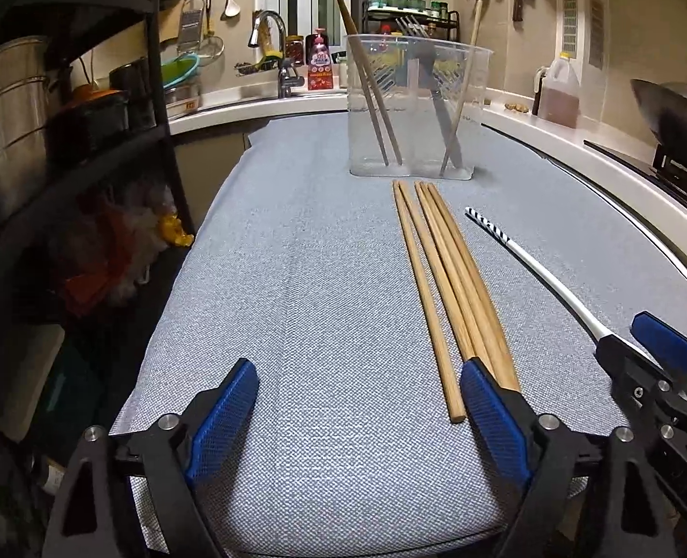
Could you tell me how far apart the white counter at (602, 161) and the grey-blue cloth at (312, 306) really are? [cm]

43.0 centimetres

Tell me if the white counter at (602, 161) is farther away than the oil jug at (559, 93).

no

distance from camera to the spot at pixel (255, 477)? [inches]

3.3 inches

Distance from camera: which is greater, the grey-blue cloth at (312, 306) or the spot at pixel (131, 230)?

the spot at pixel (131, 230)

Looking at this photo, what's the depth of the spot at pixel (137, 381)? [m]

0.116 metres

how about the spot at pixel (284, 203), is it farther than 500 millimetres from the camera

no

